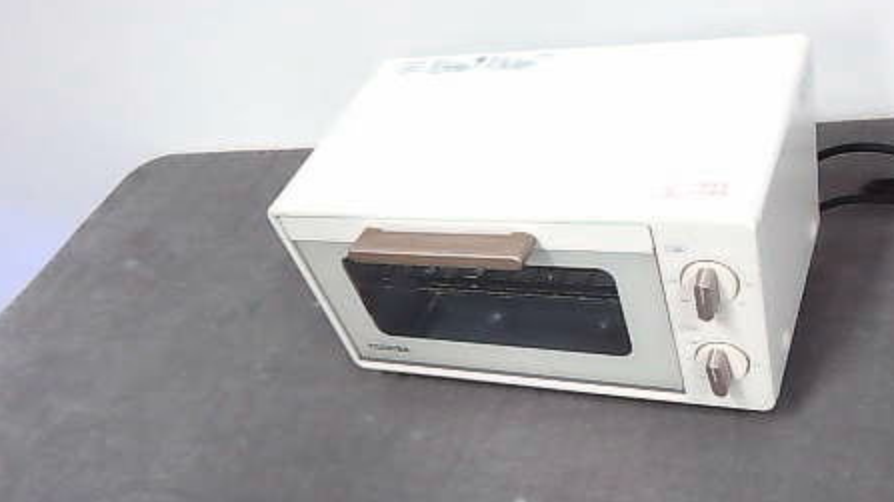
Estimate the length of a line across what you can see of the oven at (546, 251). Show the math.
Physical size ≈ 26.8 cm
Edges: (535, 52), (555, 388)
Apparent size = √((555 - 535)² + (388 - 52)²) = 337 px
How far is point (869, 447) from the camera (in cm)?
63.4
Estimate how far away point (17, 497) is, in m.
0.824
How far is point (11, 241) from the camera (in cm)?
147.2
